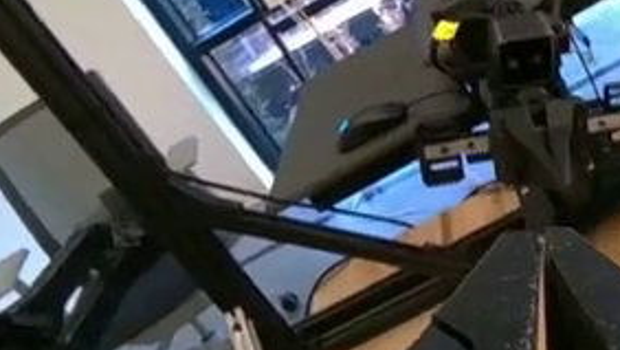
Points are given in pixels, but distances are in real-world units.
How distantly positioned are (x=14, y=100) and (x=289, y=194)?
2325mm

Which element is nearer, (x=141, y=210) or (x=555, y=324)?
(x=555, y=324)

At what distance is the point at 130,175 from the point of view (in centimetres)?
73.4

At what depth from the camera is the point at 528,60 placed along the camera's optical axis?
51.2 cm

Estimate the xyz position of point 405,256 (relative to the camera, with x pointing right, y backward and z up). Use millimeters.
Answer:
(102, -754, -85)

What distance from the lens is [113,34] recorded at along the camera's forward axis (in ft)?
11.663

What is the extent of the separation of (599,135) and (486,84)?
0.099m

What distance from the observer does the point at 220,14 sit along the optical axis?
3694 millimetres

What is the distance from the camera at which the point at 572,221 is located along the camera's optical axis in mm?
710

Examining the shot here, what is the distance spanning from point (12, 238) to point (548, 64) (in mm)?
2889

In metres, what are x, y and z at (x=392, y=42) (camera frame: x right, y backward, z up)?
(0.174, -1.485, 0.276)

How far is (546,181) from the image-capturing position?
1.586 feet

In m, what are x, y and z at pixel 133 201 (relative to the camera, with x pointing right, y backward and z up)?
(-0.164, -0.744, -0.024)

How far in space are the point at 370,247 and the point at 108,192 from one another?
75.48 inches

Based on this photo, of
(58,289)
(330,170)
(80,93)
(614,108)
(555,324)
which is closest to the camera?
(555,324)

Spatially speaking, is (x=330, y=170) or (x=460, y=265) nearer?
(x=460, y=265)

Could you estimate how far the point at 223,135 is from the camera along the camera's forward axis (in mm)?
3753

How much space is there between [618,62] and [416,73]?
2.093 metres

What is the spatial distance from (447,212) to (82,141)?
43.5 cm

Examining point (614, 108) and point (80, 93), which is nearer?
point (614, 108)

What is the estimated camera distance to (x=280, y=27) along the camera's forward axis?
351.5 centimetres

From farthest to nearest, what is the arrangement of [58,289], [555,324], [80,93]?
[58,289] > [80,93] > [555,324]

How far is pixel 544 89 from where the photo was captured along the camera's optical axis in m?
0.522
